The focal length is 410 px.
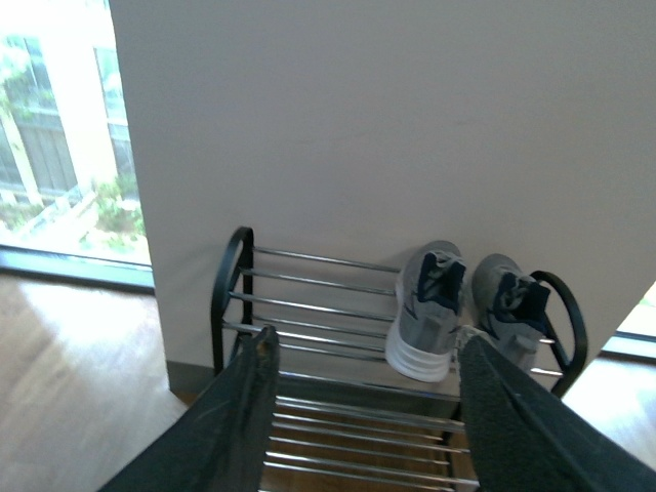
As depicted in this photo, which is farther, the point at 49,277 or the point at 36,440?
the point at 49,277

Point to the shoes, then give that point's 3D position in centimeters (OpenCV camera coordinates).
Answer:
(425,313), at (12.3, 7.6, 51.2)

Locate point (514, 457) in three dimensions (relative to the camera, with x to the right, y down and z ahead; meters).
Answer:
(0.032, 0.035, 0.069)

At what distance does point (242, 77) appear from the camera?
1.812ft

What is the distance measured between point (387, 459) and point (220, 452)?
3.016 feet

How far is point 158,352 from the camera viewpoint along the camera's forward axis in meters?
1.145

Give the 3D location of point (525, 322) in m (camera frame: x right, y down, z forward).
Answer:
(0.252, 0.090, 0.519)

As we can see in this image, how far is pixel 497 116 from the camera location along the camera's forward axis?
561mm

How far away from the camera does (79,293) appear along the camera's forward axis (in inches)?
52.47

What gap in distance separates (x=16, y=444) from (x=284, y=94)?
0.949m

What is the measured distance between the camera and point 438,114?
1.848ft

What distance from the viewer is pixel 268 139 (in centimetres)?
59.9

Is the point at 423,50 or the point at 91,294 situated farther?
the point at 91,294

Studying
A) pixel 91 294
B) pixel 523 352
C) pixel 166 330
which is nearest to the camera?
pixel 523 352

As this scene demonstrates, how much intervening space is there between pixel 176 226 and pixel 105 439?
57.3 centimetres

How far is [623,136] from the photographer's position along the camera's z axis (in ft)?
1.884

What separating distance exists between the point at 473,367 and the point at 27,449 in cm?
112.5

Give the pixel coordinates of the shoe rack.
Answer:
(309, 282)

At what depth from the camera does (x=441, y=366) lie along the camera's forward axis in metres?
0.517
